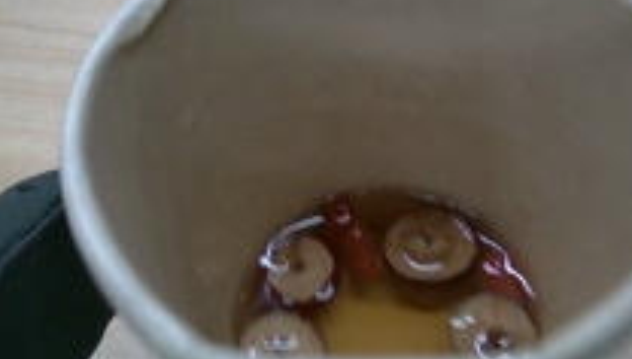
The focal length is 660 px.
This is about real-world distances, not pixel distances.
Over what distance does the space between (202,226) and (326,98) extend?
0.034 m

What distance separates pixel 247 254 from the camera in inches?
5.04

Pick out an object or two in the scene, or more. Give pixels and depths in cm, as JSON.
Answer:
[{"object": "paper cup", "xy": [411, 177], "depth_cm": 13.7}]

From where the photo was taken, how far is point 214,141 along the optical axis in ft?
0.339

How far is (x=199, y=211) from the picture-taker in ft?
0.341

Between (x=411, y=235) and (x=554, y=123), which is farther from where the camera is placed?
(x=411, y=235)

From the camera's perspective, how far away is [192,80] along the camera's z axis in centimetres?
9.8

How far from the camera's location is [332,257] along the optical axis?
0.437ft

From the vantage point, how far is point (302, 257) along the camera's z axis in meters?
0.131

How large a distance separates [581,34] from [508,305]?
5.1 cm

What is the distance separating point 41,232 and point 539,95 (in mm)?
74

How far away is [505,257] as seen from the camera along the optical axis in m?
0.131

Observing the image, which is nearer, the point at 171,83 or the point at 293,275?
the point at 171,83

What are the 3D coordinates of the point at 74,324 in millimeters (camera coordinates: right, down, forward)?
(-29, 17, 81)

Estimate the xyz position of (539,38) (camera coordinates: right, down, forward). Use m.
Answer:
(0.036, -0.023, 0.103)

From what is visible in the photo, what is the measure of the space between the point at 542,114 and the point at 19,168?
13.7 centimetres

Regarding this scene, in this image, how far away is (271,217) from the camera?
135mm

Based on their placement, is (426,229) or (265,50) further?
(426,229)
